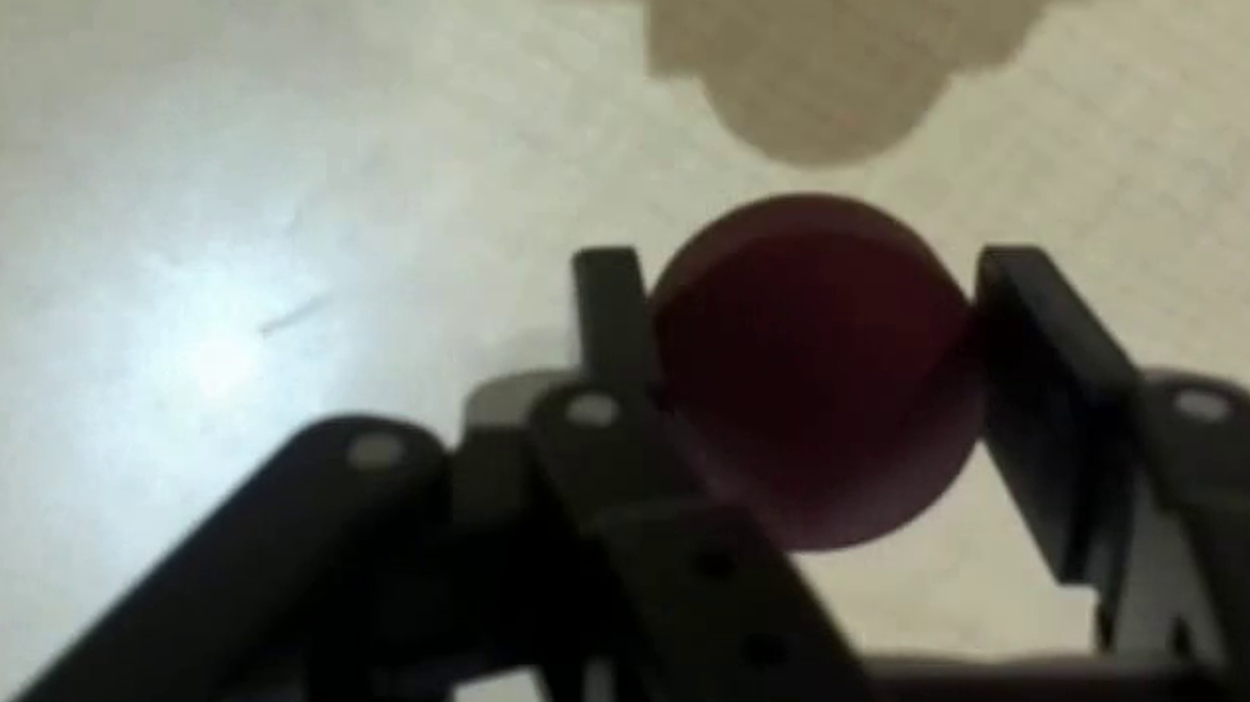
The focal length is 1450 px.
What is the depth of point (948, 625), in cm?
25.7
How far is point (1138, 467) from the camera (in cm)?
12.4
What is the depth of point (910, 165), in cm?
23.2
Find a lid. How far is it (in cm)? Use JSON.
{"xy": [809, 362], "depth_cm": 16.4}
